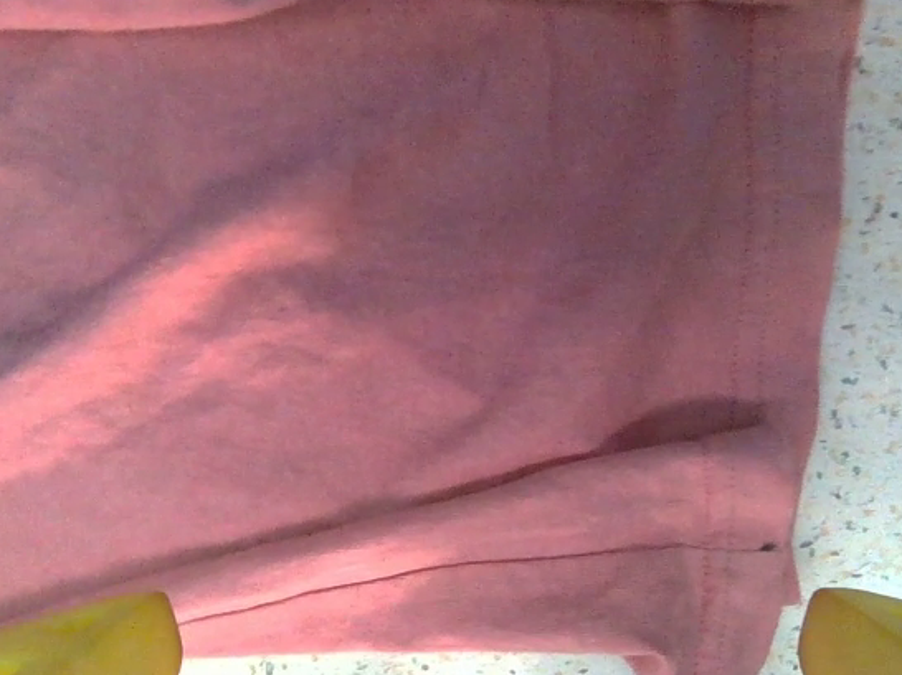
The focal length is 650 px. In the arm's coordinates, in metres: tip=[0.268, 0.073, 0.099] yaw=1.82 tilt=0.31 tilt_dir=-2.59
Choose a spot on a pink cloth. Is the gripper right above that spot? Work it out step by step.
Pink cloth: pixel (385, 316)
Where the gripper would land: (517, 457)
Gap right in the image ≈ -0.036 m
Gap up in the image ≈ 0.040 m
Image right, in the arm's axes = (cos(yaw), sin(yaw)) = (cos(1.82), sin(1.82)) = (-0.247, 0.969)
Image up, in the arm's axes = (-sin(yaw), cos(yaw)) = (-0.969, -0.247)
Move = gap right × image right + gap up × image up = -0.036 × (-0.247, 0.969) + 0.040 × (-0.969, -0.247) = (-0.030, -0.045) m
Goal = tip + move = (0.268, 0.073) + (-0.030, -0.045) = (0.238, 0.028) m
Distance to move = √((-0.030)² + (-0.045)²) = 0.054 m
Lined up (within 0.02 m)? 0.054 ≥ 0.02, so no
